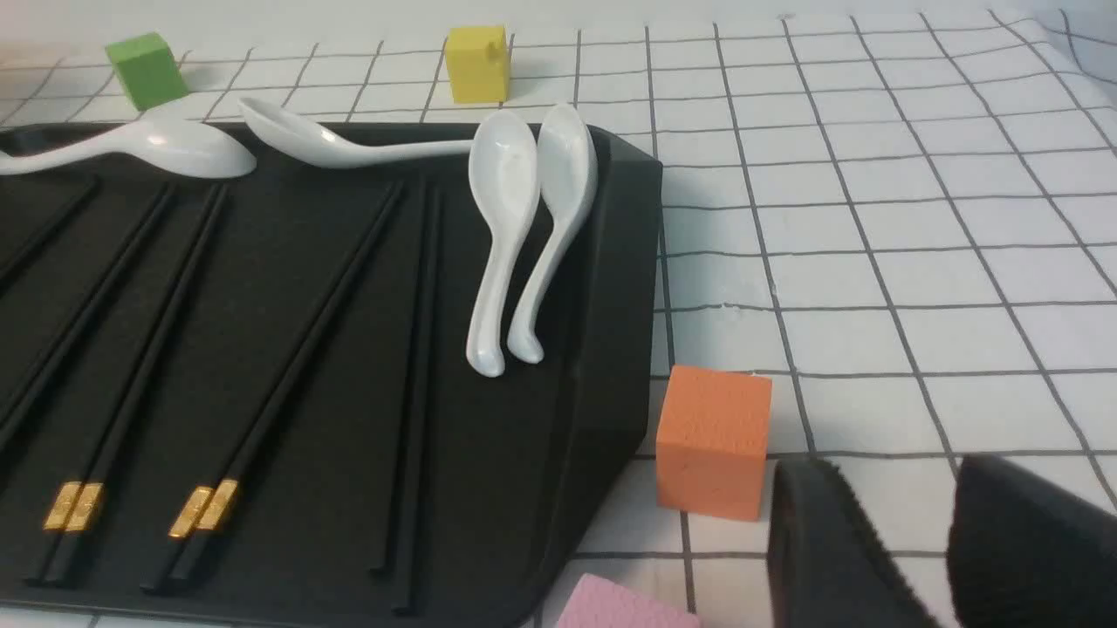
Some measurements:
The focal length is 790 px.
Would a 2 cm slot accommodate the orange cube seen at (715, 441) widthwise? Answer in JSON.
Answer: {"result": false}
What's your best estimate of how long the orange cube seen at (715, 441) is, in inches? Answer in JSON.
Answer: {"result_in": 2.0}
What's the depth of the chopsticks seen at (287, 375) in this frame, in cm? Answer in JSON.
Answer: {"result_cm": 34.7}
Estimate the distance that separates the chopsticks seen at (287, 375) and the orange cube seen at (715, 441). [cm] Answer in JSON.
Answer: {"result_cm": 19.4}
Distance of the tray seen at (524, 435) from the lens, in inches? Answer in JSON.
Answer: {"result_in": 12.3}
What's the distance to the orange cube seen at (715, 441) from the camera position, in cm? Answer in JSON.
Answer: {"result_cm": 25.9}
